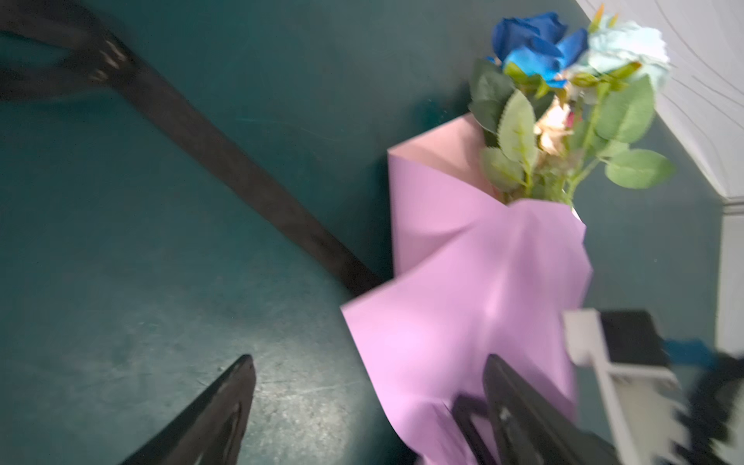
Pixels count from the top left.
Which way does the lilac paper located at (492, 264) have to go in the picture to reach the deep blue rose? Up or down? Up
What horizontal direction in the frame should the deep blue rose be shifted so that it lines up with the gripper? Left
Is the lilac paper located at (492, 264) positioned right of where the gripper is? Yes
